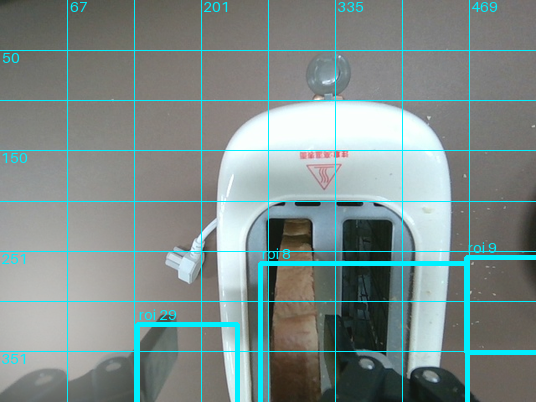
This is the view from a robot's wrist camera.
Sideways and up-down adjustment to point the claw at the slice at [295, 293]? right 2.1 centimeters, then up 2.4 centimeters
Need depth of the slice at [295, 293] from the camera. 14.4 centimeters
